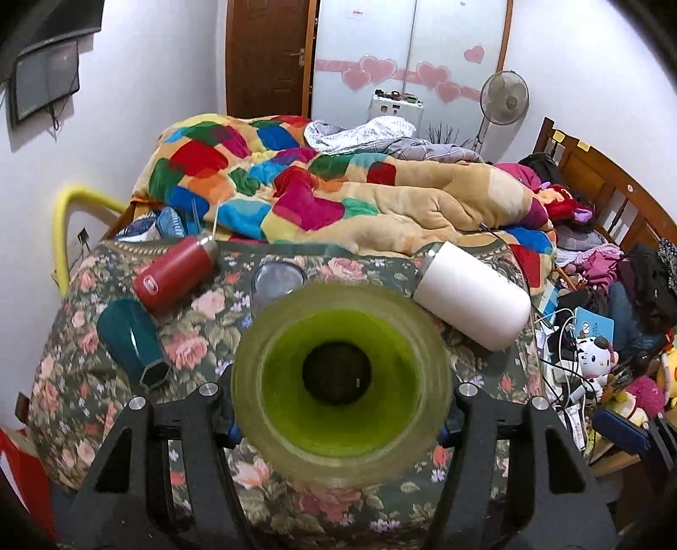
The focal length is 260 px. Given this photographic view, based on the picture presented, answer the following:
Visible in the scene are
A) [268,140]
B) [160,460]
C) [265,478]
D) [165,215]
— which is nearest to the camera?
[160,460]

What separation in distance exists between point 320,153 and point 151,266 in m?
0.66

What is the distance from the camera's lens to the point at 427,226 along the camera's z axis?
1.926 ft

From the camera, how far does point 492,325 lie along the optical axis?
0.23m

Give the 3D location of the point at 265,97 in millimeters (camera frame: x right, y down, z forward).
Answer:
(-721, -1720, 2072)

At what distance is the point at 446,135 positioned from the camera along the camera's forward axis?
5.879 feet

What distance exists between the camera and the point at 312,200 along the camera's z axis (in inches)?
23.18

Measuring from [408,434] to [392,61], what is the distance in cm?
214.3

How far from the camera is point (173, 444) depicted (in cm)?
17.8

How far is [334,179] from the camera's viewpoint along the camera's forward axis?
0.70 m

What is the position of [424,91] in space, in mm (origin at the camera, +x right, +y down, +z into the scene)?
(654, -1395, 1568)

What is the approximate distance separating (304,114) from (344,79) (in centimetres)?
42.6

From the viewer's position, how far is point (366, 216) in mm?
549

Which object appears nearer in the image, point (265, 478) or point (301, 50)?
point (265, 478)

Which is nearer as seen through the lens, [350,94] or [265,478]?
[265,478]

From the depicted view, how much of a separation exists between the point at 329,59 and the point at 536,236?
5.967ft

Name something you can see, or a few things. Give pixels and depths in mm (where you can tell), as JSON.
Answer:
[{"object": "green cup", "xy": [339, 381]}, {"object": "clear glass", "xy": [277, 277]}, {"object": "patchwork quilt", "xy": [296, 182], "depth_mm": 591}, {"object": "red flask", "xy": [176, 275], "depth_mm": 268}, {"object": "teal cup", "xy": [131, 343], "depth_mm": 189}]

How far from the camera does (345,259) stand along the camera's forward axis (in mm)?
358
